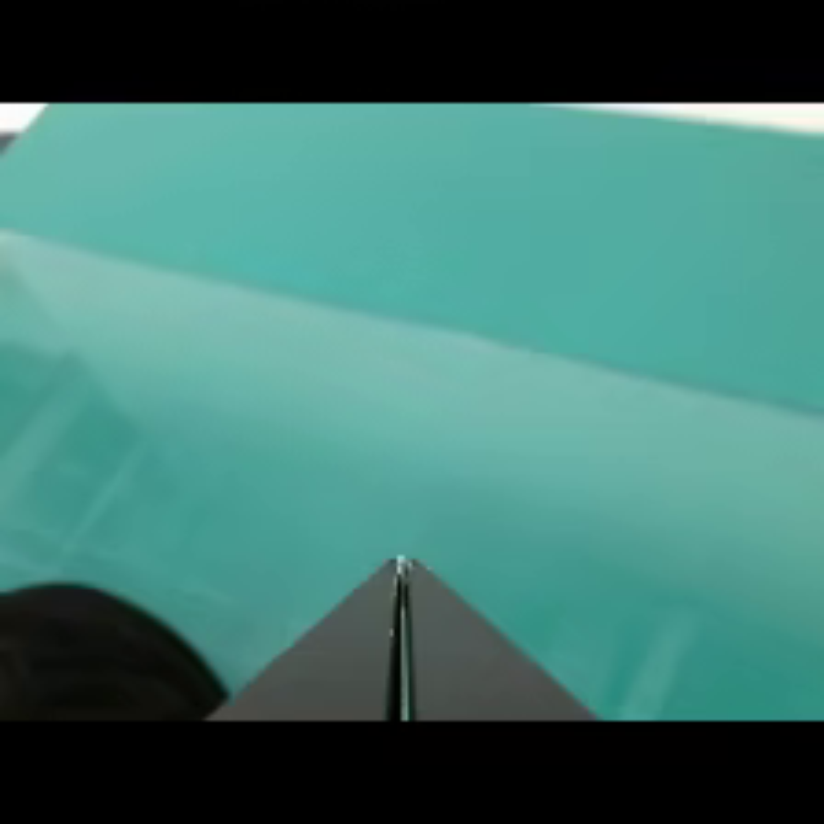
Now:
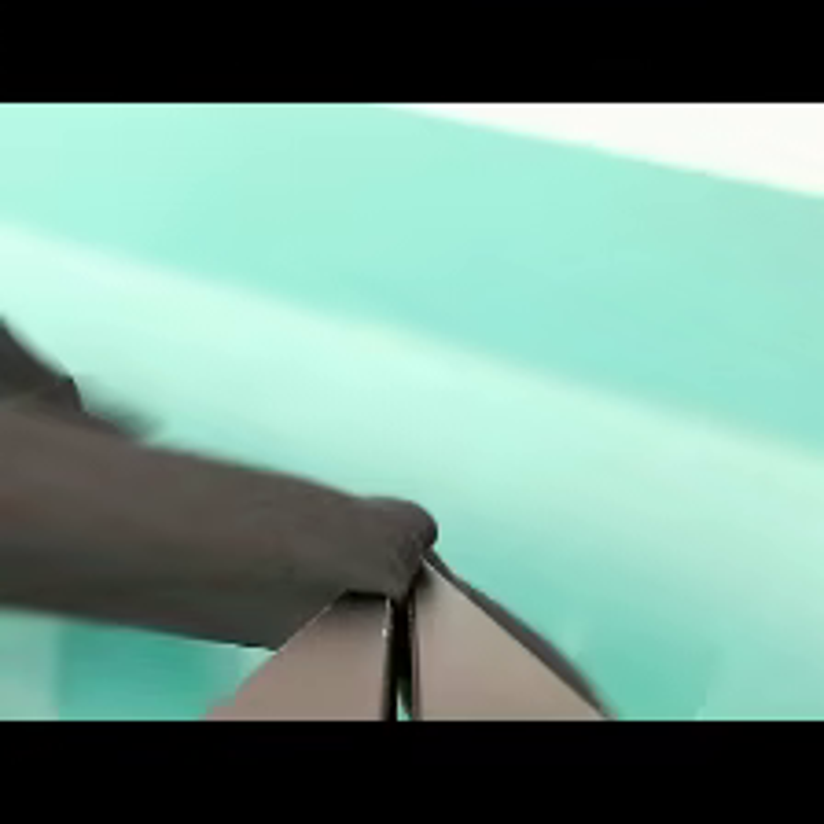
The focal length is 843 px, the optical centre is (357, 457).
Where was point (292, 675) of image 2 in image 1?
on the gripper
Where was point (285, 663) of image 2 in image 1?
on the gripper
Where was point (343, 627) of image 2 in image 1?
on the gripper
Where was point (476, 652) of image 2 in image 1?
on the gripper
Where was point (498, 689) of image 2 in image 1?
on the gripper
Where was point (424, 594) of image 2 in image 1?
on the gripper
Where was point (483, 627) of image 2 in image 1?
on the gripper
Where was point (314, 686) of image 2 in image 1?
on the gripper
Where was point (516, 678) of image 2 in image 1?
on the gripper
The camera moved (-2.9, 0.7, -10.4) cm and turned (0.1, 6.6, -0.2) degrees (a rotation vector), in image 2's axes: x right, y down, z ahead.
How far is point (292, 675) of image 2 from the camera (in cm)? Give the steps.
Match in image 1: it moves with the camera, so can't triangulate
Depth ≈ 11.4 cm
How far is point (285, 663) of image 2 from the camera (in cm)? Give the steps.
Match in image 1: it moves with the camera, so can't triangulate
Depth ≈ 11.7 cm
